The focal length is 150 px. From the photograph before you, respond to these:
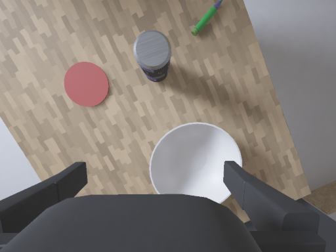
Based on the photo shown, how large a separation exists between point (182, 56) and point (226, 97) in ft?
0.454

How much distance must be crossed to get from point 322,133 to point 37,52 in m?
1.859

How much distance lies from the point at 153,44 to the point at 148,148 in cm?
23.0

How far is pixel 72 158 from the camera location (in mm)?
368

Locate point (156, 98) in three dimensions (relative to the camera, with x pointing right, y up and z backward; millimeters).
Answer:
(-25, 62, -354)

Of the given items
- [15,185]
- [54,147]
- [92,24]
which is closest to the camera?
[92,24]

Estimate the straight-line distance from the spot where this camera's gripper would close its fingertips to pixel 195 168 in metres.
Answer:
0.273

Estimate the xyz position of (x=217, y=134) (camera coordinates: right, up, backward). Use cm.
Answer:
(10.8, -1.9, -33.2)

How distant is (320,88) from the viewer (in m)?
1.240

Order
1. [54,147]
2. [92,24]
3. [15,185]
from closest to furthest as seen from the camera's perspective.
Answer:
1. [92,24]
2. [54,147]
3. [15,185]

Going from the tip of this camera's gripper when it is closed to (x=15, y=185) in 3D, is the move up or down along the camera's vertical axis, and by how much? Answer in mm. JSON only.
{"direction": "down", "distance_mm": 460}

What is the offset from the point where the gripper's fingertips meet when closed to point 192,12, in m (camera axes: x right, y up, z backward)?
(0.063, 0.279, -0.208)

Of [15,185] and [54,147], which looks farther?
[15,185]

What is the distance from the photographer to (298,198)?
40.0cm

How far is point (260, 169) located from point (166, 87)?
30.6 centimetres

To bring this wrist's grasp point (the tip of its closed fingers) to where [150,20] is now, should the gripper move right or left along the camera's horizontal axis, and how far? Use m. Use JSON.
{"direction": "left", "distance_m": 0.028}

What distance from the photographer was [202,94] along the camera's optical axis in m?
0.356

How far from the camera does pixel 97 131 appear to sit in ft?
1.183

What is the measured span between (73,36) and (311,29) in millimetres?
1631

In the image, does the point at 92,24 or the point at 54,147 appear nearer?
the point at 92,24

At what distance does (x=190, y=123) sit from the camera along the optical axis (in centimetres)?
29.9

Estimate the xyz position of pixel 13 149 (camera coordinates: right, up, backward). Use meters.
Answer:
(-1.230, -0.186, -1.236)

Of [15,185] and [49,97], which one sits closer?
[49,97]

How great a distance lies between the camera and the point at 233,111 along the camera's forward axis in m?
0.364

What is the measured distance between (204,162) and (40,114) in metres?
0.396

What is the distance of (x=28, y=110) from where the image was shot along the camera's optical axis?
0.349m

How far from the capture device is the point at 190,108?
360 millimetres
